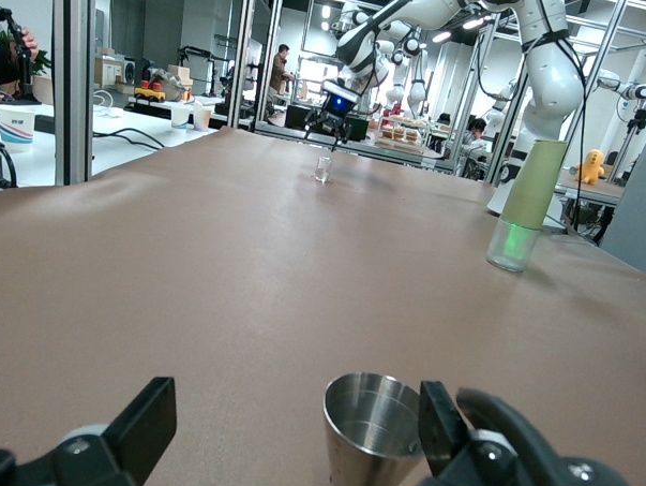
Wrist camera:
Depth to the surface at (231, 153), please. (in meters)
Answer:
1.283
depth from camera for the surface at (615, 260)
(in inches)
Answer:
38.9
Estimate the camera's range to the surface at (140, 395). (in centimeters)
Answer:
13.4
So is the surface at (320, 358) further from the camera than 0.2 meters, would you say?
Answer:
yes
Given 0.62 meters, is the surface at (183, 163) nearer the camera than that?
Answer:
no
